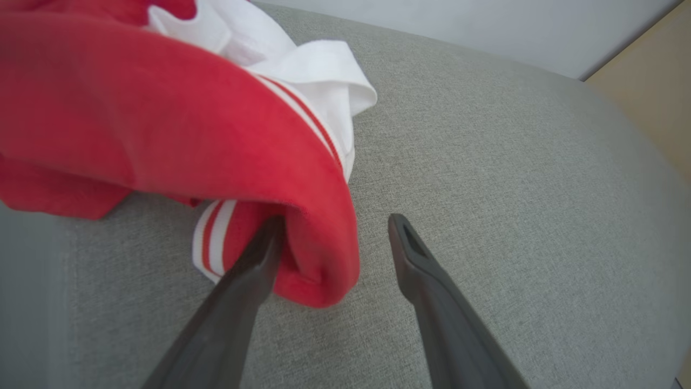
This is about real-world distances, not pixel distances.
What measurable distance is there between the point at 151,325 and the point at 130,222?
50 mm

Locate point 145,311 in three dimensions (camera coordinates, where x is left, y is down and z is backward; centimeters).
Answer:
(9.0, 4.4, -11.2)

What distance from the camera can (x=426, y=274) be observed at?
77mm

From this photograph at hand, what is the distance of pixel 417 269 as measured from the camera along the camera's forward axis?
3.11 inches

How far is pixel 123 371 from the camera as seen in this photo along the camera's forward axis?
0.335 feet

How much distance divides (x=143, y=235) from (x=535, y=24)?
2.204 feet

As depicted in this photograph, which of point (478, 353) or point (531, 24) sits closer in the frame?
point (478, 353)

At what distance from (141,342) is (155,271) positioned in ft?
0.102

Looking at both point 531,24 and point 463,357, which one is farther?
point 531,24

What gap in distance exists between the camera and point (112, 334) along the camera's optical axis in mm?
104

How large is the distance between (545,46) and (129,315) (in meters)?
0.747

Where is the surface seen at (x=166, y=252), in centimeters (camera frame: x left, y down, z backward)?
(8.8, 1.9, -12.4)

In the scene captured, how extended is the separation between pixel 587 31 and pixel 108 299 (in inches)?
31.79

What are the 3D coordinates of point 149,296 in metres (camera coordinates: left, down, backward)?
(0.090, 0.038, -0.115)

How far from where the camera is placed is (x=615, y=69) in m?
0.565

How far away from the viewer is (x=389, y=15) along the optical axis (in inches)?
15.82

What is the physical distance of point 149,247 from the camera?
0.404 feet

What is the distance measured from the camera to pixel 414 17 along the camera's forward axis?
41.4cm

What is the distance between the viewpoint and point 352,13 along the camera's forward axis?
14.50 inches

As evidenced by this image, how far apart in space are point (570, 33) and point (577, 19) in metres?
0.028
